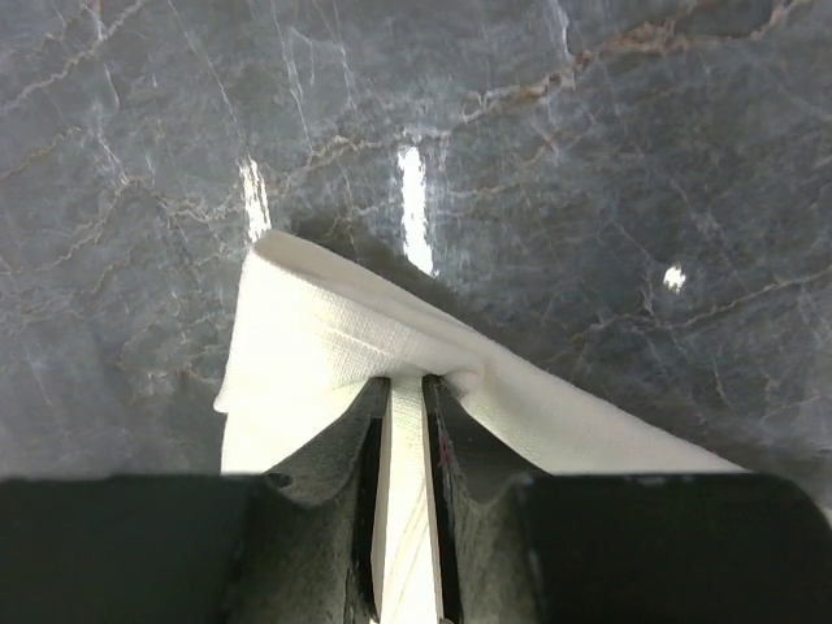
**Tell me if the cloth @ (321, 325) is further right than the fingers. Return a boolean.**
false

**How far is the cloth in front of your fingers, counting only the gripper's forward direction? [m]**
0.017

